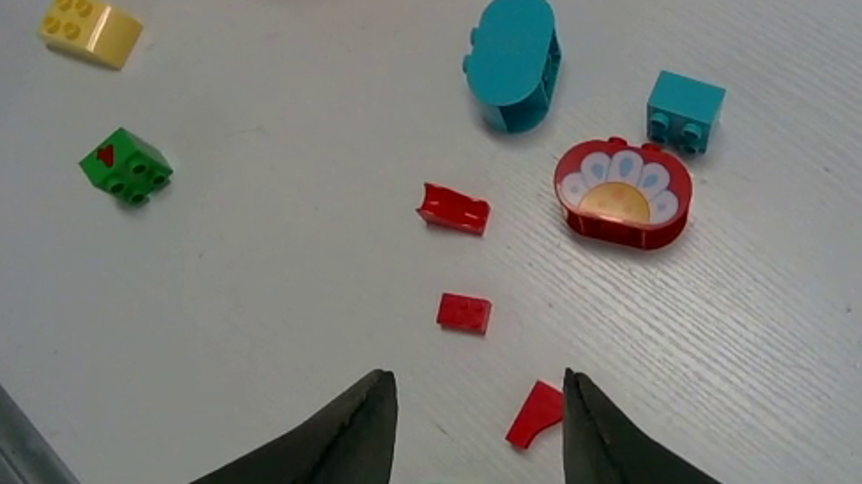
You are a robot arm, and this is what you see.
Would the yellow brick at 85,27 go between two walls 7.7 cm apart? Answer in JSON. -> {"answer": true}
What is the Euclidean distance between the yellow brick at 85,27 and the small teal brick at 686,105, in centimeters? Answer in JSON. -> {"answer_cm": 35.9}
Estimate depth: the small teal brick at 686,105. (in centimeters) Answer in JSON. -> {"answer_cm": 31.9}
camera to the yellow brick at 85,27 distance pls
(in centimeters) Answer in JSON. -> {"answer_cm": 41.4}
